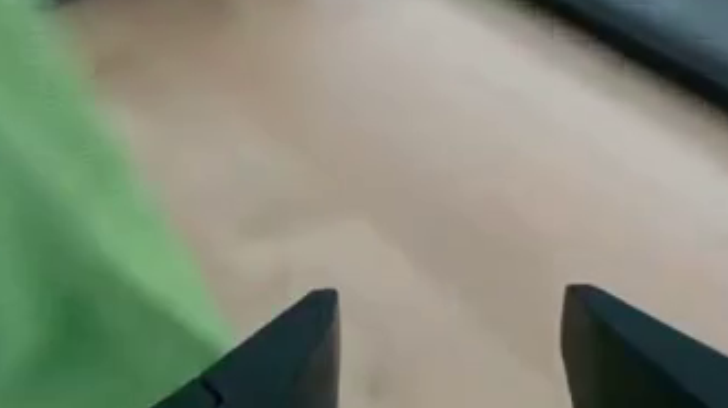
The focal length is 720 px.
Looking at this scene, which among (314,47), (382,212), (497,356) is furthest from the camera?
(314,47)

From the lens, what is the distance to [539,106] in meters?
0.307

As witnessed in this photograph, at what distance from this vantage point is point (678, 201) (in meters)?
0.272

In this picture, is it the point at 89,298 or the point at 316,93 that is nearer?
the point at 89,298

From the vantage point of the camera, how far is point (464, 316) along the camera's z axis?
0.754 feet

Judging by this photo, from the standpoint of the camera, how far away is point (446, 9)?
357mm

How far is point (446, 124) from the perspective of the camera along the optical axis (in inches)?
11.63

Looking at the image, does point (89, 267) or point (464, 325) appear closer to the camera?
point (89, 267)

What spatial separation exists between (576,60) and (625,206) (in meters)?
0.094

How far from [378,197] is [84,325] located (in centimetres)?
11.0

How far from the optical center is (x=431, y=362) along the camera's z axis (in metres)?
0.217

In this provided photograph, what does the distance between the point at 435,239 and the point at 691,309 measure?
0.089m

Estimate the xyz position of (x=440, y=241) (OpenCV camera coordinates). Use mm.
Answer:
(27, 13, 251)

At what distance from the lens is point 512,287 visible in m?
0.239

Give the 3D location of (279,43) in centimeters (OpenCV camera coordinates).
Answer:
(-3.9, -7.4, 32.8)

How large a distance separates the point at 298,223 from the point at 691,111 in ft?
0.603

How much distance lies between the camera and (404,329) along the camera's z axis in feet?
0.737

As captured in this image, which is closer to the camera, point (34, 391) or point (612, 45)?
point (34, 391)

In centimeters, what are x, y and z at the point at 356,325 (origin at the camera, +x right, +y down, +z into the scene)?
(-0.2, 3.8, 22.5)

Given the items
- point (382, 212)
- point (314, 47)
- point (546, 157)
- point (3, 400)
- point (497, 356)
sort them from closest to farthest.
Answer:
1. point (3, 400)
2. point (497, 356)
3. point (382, 212)
4. point (546, 157)
5. point (314, 47)

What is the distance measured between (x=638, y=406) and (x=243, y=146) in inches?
8.57

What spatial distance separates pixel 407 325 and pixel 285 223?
58 millimetres

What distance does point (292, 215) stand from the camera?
0.837 feet
